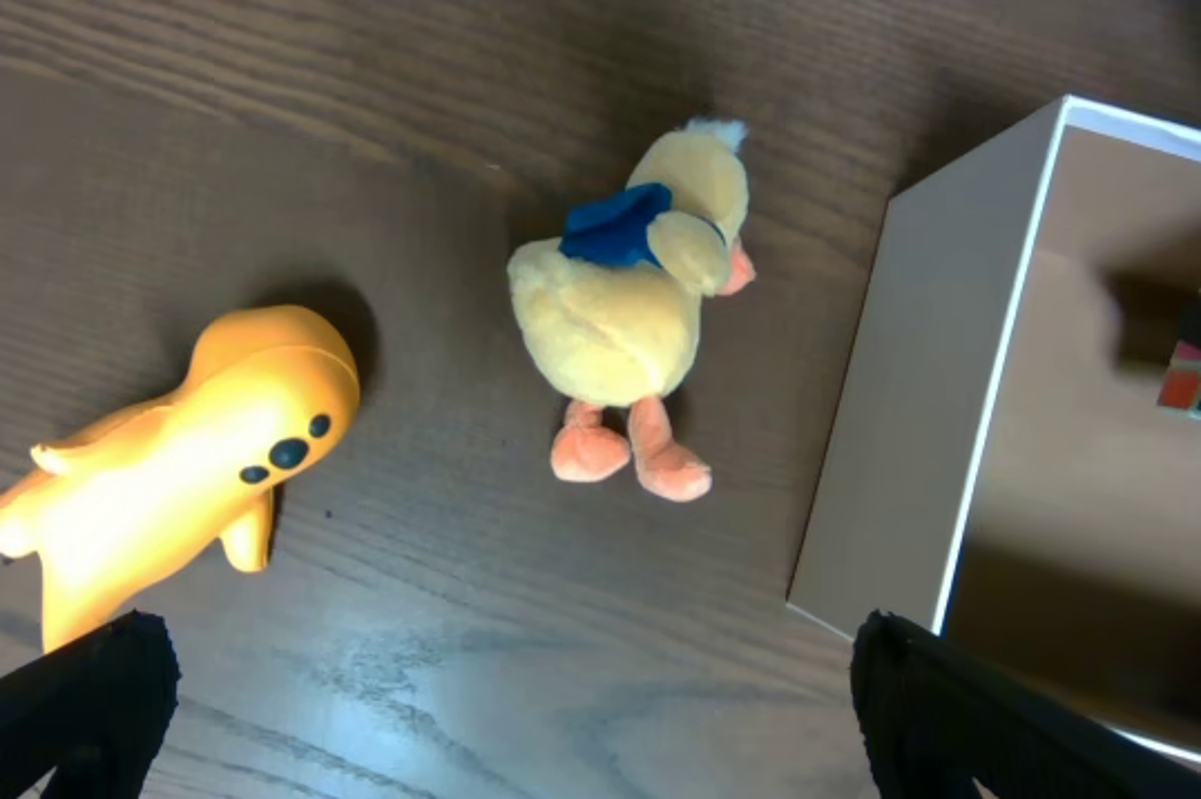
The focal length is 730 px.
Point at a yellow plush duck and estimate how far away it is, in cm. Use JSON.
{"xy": [612, 284], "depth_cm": 25.6}
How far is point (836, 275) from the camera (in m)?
0.319
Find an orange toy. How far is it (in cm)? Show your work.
Position in the image: (155, 485)
Edges: (43, 581), (354, 363)
Apparent size = √((354 - 43)² + (581 - 363)²) = 380 px
Actual size ≈ 13.0 cm
Distance = focal length · actual size / apparent size = 730 · 13.0 / 380 = 25.0 cm
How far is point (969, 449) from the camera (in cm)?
21.3
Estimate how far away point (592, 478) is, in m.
0.298
